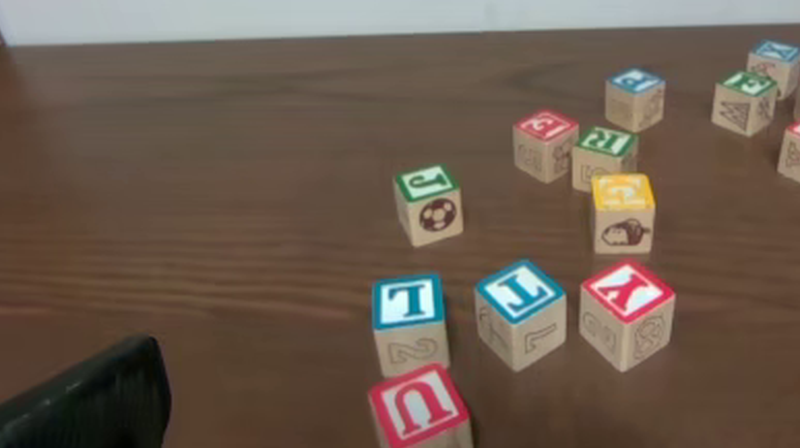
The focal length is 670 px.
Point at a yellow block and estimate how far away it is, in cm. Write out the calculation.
Position in the image: (625, 193)
Endpoints: (594, 192), (652, 192)
Apparent size = 652 - 594 = 58 px
True size ≈ 3.0 cm
Distance = focal length * true size / apparent size = 670 * 3.0 / 58 = 34.7 cm
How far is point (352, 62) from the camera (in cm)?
58.0
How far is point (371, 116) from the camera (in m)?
0.498
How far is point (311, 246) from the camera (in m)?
0.374
